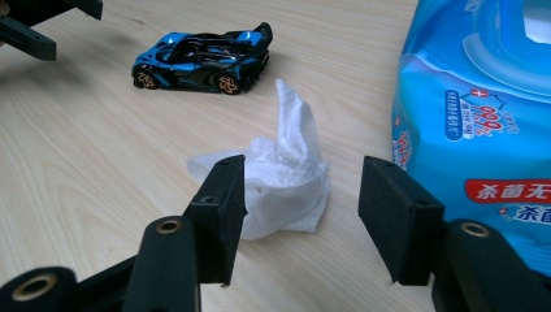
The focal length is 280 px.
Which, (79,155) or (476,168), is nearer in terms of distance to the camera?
(476,168)

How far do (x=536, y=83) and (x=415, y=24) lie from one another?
91 millimetres

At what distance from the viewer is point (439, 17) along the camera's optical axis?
0.551ft

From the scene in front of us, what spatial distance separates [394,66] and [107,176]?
249 mm

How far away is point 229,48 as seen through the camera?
0.823 ft

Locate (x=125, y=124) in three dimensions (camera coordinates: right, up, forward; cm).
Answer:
(-13.3, 2.8, 25.1)

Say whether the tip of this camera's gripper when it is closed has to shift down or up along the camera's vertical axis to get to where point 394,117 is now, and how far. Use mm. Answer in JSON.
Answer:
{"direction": "up", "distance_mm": 30}

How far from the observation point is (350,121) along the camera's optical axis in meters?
0.21

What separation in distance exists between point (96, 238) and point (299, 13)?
310 millimetres

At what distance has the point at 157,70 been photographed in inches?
10.27

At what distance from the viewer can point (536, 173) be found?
9.8cm

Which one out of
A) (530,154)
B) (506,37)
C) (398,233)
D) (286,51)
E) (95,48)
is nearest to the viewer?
(398,233)

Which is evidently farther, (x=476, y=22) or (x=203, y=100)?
(x=203, y=100)

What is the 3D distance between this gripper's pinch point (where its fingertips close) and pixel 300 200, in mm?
30

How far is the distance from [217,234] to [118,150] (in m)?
0.20

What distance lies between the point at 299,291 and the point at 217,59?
195 mm

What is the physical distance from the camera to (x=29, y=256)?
177 mm

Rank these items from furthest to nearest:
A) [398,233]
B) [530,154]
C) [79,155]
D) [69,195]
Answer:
[79,155], [69,195], [530,154], [398,233]

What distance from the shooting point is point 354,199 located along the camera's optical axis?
167 mm

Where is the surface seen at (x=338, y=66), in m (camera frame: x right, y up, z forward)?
(0.057, 0.081, 0.256)

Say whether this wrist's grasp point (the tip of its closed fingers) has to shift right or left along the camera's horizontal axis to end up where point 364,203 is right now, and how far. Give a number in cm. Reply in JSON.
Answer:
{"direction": "right", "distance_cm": 2.2}

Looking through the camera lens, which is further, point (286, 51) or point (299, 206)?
point (286, 51)

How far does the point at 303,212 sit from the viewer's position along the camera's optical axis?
0.15 m

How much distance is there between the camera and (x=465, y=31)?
15.2 cm

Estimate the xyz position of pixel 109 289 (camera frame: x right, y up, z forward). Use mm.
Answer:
(-36, -29, 61)

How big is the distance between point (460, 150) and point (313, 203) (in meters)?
0.07

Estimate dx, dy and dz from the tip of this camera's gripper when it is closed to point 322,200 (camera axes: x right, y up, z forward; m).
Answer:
(0.018, -0.019, 0.049)
